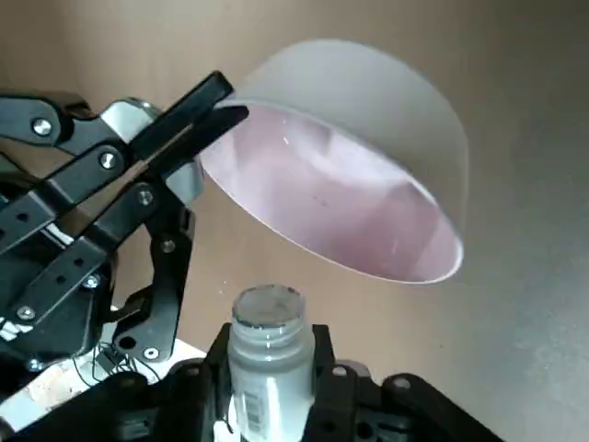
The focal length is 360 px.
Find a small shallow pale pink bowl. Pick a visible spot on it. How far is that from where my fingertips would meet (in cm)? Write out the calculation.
Where the fingertips would meet: pixel (277, 342), depth ≈ 15.6 cm
Small shallow pale pink bowl: pixel (346, 158), depth ≈ 20.6 cm
Forward = object depth − fingertip depth = 20.6 − 15.6 = 5.0 cm
Right of the fingertips ≈ 3.7 cm
Down from the fingertips ≈ -8.9 cm
Total distance = √(forward² + right² + down²) = √(5.0² + 3.7² + (-8.9)²) = 10.9 cm
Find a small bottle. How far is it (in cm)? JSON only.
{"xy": [271, 350], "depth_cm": 11.9}
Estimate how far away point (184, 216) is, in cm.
14.1
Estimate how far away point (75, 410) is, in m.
0.091
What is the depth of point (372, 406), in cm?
9.9
